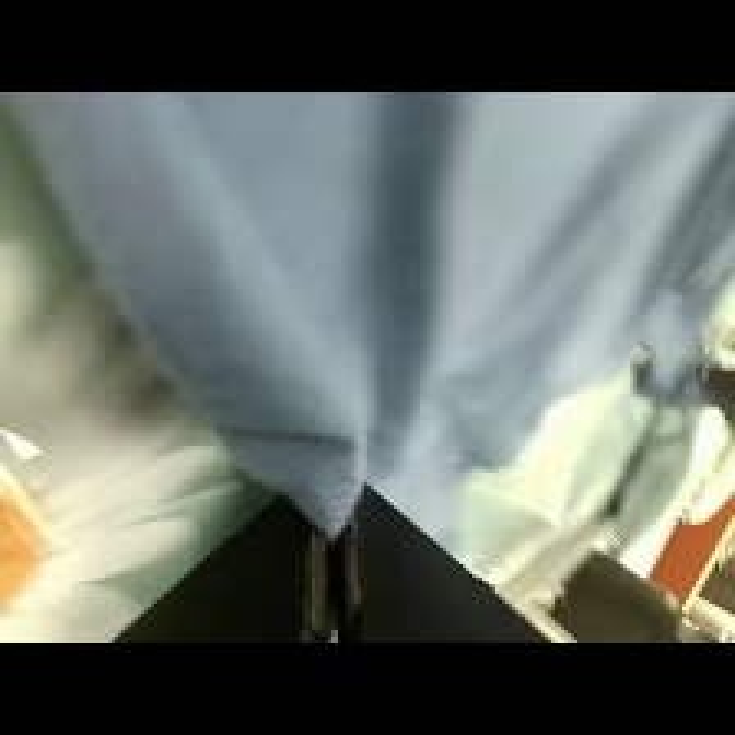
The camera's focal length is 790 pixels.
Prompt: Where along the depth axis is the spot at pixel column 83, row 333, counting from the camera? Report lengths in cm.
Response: About 15.5 centimeters

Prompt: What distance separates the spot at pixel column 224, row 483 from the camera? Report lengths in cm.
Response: About 22.0 centimeters

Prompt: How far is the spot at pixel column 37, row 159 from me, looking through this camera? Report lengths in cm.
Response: About 12.9 centimeters

